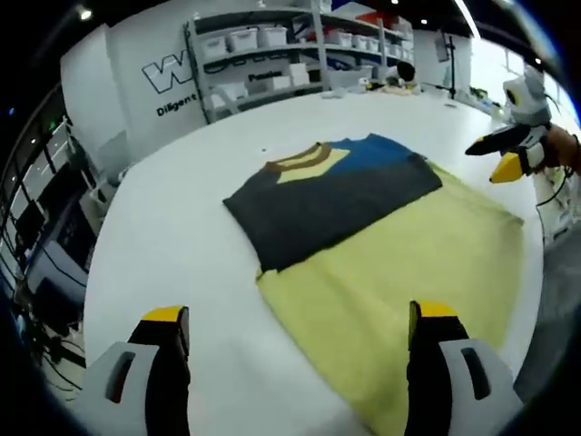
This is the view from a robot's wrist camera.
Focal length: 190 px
- does the camera sit more than 4.4 m from point 275,89
= no
- does the camera sit more than 0.5 m from point 192,204
= no
- does the camera sit more than 0.1 m from point 363,245
= yes
- does the camera sit more than 3.6 m from point 171,111
= no
- does the camera sit more than 1 m from point 260,75
= yes
- does the camera sit more than 0.3 m from point 254,357
= no
